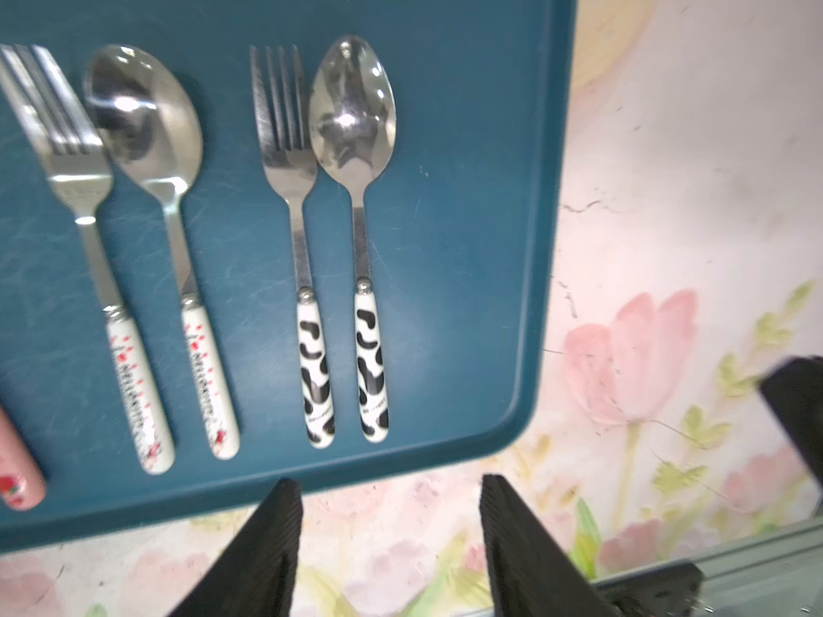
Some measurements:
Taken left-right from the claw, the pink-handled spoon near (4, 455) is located 6.9 inches left.
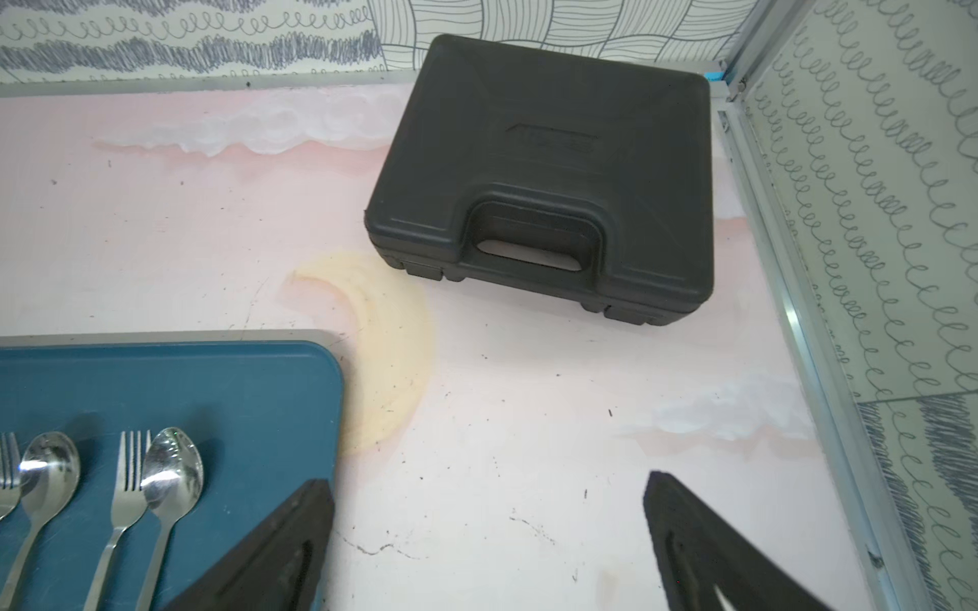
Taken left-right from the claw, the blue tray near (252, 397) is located 6.7 inches left.
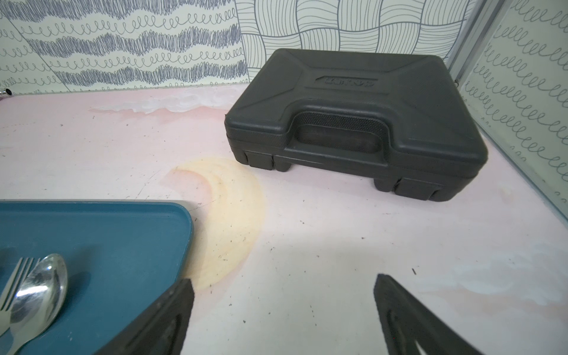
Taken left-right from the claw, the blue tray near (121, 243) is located 6.1 inches left.
